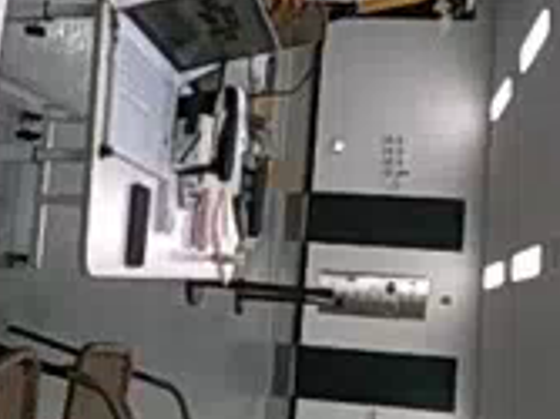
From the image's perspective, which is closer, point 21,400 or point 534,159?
point 21,400

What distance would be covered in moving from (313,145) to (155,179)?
8654mm

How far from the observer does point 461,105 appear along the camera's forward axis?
983.1cm

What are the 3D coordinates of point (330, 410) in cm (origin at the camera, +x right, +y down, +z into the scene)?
(68.9, 278.9, 1003.0)

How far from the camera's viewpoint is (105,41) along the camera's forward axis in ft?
3.935

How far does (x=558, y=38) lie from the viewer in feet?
22.014

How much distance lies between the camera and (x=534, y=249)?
277.28 inches

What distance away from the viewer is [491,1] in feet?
32.144

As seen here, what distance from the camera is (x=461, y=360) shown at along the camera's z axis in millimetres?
9822

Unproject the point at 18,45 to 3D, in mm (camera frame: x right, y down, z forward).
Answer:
(-855, -536, 2372)

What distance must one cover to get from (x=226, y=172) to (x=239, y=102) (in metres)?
0.175

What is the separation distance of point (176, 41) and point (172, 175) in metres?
0.304

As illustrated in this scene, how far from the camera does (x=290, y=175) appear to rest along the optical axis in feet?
22.187

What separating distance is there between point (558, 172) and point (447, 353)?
13.564 feet

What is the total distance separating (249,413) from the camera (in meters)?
7.529

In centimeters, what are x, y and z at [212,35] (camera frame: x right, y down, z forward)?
(-13.0, -33.7, 141.3)

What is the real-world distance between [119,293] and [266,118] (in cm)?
260.5

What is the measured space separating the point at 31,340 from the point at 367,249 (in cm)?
796.9

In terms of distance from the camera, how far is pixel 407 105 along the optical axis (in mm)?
9924
